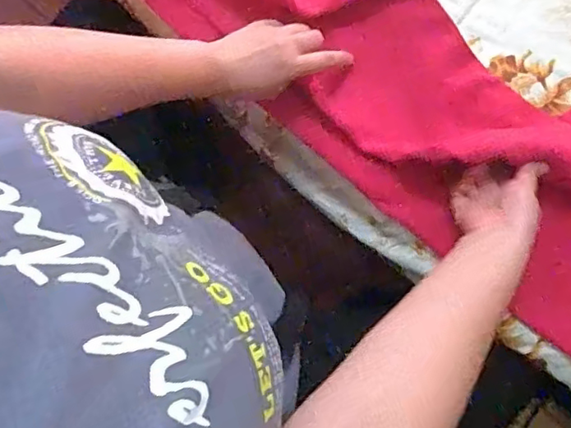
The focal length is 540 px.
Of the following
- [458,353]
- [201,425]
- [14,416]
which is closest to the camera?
[14,416]

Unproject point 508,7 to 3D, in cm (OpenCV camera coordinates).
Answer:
(26.0, -23.9, 57.2)

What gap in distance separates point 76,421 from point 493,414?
2.107 ft

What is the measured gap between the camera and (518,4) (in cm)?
57.3

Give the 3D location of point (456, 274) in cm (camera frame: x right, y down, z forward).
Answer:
(13.4, 4.6, 41.4)

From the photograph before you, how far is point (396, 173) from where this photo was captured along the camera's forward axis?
0.568 metres

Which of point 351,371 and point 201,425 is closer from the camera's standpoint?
point 201,425

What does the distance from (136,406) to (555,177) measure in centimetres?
42.0

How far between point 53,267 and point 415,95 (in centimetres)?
40.3

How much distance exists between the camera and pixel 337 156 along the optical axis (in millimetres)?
595

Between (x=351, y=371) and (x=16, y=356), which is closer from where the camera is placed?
(x=16, y=356)

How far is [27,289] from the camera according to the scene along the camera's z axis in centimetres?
26.5

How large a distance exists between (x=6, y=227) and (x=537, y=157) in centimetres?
43.6

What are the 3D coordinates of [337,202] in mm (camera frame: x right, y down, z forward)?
(64, -15, 630)

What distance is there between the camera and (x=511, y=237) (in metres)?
0.425

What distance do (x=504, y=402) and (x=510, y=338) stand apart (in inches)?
9.30

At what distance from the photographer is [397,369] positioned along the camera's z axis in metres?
0.366

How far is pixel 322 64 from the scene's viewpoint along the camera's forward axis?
531 mm

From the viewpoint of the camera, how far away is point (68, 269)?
0.280 m

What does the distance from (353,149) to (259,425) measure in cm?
34.4

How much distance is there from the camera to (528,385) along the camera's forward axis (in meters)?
0.726

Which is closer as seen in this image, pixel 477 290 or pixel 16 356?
pixel 16 356

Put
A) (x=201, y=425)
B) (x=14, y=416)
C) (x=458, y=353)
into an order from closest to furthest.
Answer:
1. (x=14, y=416)
2. (x=201, y=425)
3. (x=458, y=353)
